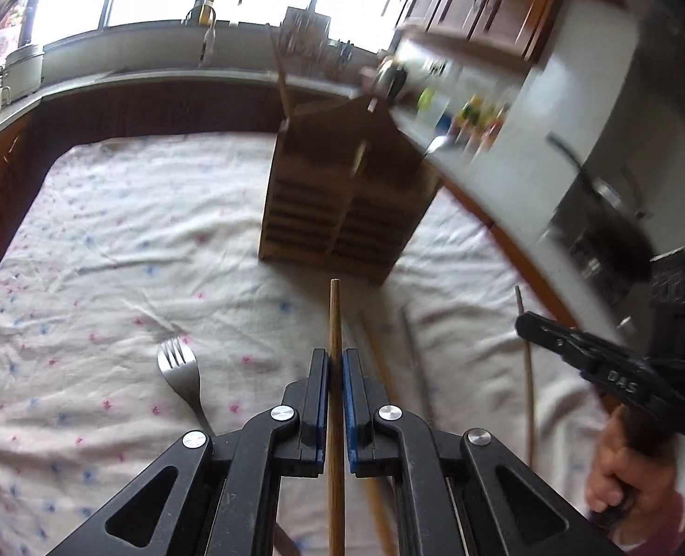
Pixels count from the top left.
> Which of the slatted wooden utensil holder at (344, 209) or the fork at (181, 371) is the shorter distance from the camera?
fork
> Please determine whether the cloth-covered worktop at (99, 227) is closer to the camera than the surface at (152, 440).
nope
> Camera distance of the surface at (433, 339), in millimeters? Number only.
285
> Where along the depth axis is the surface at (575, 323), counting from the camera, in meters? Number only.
0.396
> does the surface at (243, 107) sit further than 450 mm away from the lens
yep
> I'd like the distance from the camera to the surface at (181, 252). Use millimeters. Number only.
260
